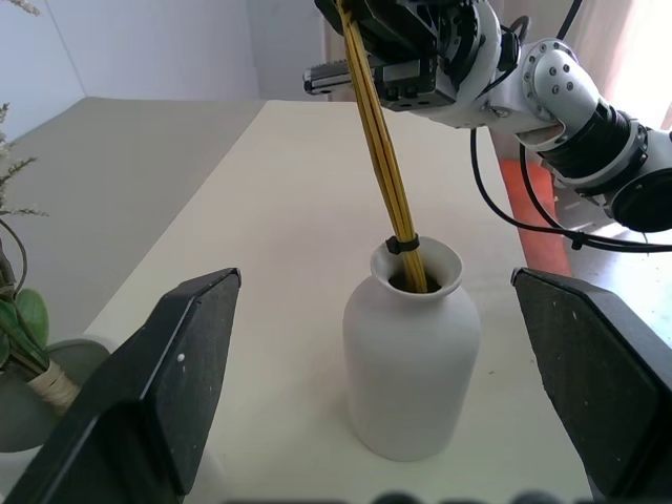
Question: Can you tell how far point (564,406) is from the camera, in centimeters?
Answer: 8.1

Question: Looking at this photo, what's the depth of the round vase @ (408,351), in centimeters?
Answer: 20.6

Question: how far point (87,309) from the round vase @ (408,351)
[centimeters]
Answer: 32.0

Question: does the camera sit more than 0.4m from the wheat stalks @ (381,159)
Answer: No.

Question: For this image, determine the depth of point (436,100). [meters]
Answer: 0.211

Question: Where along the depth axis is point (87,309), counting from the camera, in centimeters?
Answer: 38.1

